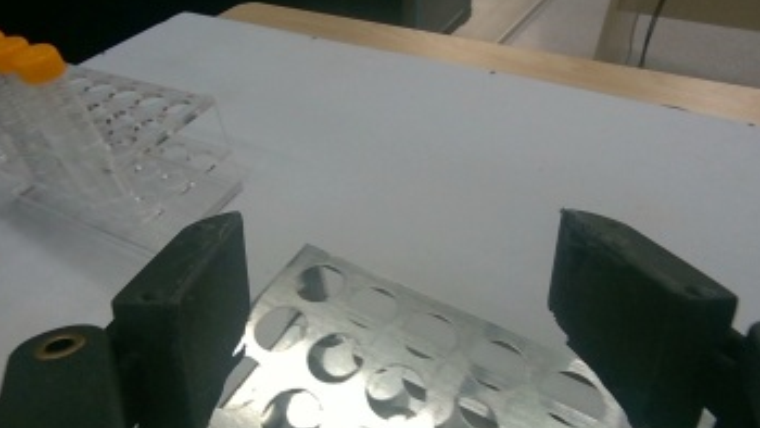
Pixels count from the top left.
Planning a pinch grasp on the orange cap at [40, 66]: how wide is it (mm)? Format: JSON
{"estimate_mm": 21}

